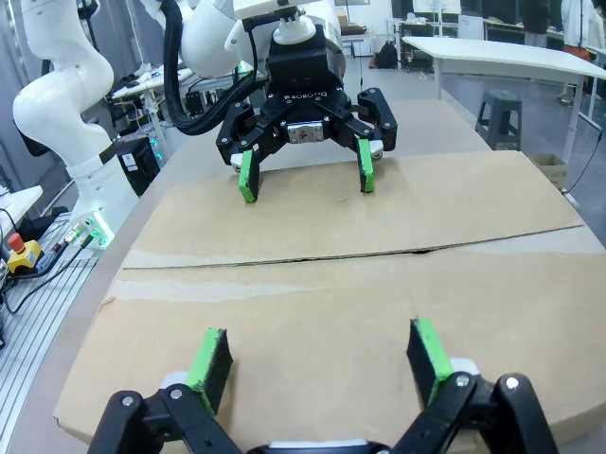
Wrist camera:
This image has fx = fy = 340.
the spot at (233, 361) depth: 16 centimetres
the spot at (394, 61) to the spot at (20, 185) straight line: 430 centimetres
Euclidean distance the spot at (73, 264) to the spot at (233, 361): 69 centimetres
